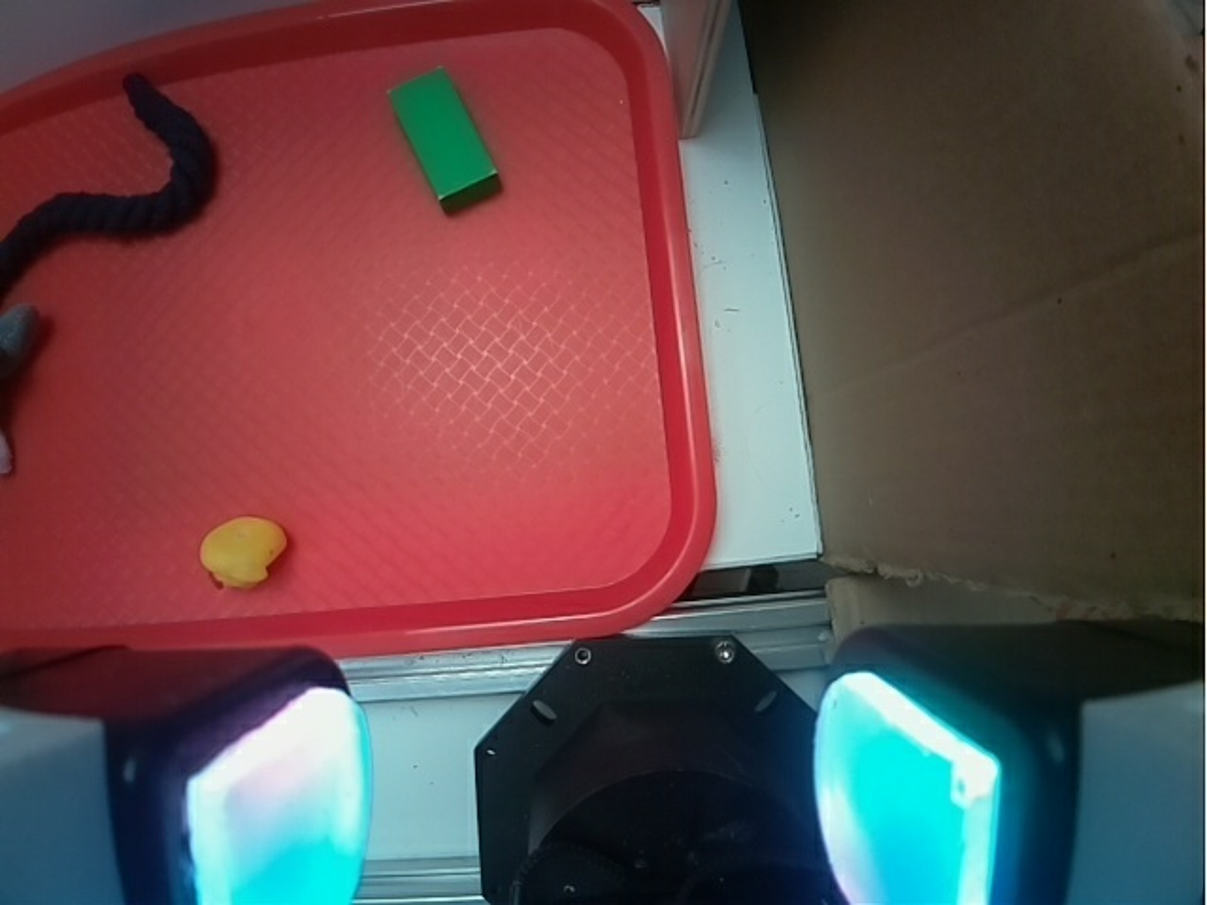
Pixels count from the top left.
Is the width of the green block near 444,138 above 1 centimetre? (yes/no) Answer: Yes.
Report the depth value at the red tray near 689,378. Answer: From the viewpoint of this photo, the red tray near 689,378 is 26.9 centimetres away.
